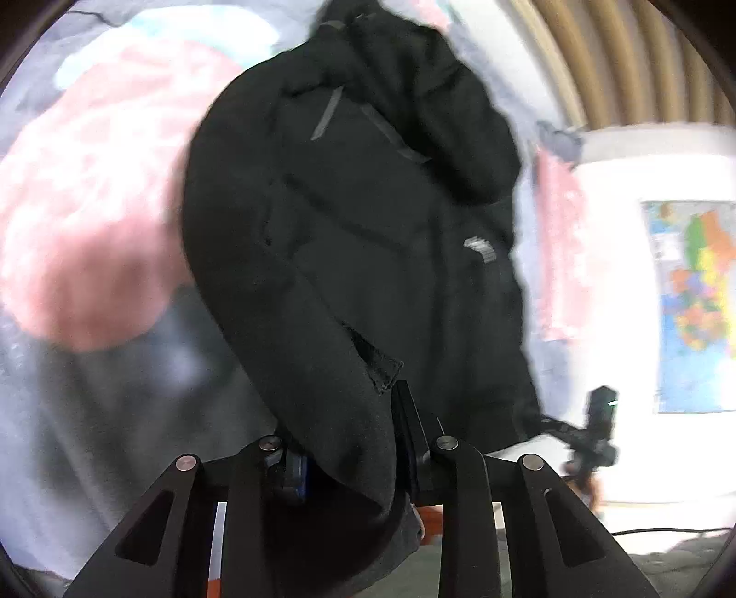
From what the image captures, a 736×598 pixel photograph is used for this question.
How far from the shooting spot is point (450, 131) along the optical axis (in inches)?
9.91

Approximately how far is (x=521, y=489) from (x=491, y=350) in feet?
1.07

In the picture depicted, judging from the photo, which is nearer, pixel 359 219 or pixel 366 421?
pixel 366 421

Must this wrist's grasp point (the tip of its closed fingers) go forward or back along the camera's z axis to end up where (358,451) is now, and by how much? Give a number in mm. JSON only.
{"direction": "back", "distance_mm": 52}

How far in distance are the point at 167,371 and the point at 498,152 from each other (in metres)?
0.39

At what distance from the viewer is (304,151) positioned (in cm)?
16.5

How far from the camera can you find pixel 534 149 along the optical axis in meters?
0.81

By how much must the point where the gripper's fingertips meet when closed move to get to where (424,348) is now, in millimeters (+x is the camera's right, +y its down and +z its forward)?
(57, -2, 121)

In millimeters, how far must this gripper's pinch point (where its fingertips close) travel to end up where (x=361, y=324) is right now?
72

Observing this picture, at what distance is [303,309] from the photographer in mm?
94

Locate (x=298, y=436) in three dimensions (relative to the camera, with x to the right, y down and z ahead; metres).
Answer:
(-0.020, 0.038, 0.080)

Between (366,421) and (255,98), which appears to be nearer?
(366,421)

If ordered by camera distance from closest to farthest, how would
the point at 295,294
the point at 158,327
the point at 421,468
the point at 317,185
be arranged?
the point at 421,468, the point at 295,294, the point at 158,327, the point at 317,185

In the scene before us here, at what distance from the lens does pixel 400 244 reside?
231mm

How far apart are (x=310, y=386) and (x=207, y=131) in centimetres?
13.7

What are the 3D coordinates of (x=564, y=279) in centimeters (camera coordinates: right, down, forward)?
(63.9, -10.1, 73.0)

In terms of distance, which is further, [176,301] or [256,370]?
[176,301]

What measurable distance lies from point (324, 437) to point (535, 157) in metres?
1.17

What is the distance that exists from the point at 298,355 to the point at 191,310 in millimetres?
87

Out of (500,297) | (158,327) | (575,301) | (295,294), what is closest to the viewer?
(295,294)

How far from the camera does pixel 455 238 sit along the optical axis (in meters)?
0.30

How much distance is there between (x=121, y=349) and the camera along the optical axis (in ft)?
0.34

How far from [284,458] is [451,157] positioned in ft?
1.03

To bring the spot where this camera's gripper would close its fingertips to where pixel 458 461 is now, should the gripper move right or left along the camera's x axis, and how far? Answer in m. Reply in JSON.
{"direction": "right", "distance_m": 0.026}

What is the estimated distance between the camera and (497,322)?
0.37 meters

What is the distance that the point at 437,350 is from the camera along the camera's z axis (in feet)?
0.87

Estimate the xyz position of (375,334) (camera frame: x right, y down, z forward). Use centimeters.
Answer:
(1.0, 1.7, 20.8)
